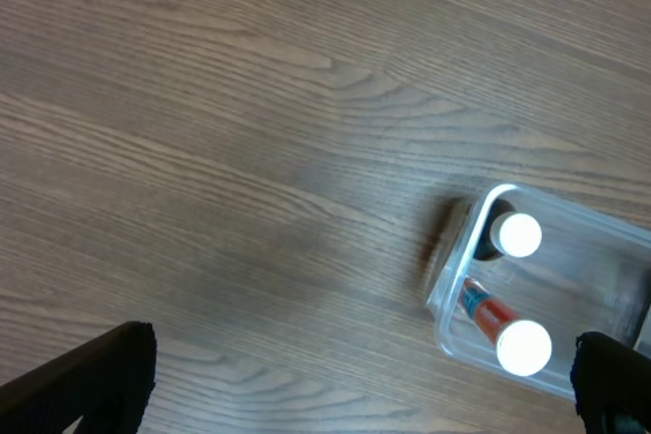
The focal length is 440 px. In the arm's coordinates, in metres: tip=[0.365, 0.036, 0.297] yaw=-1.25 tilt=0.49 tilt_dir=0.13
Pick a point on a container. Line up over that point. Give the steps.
Container: pixel (581, 286)
Where the gripper would land: (327, 237)
Error right in the image ≈ 0.243 m
Error up in the image ≈ -0.046 m
Image right, in the arm's axes = (cos(yaw), sin(yaw)) = (cos(-1.25), sin(-1.25)) = (0.315, -0.949)
Image up, in the arm's axes = (-sin(yaw), cos(yaw)) = (0.949, 0.315)
Move = error right × image right + error up × image up = 0.243 × (0.315, -0.949) + (-0.046) × (0.949, 0.315) = (0.033, -0.245) m
New position = tip + move = (0.365, 0.036) + (0.033, -0.245) = (0.398, -0.209) m
Distance to move = √(0.033² + (-0.245)²) = 0.247 m
Lined up to begin with (within 0.02 m)? 0.247 ≥ 0.02, so no
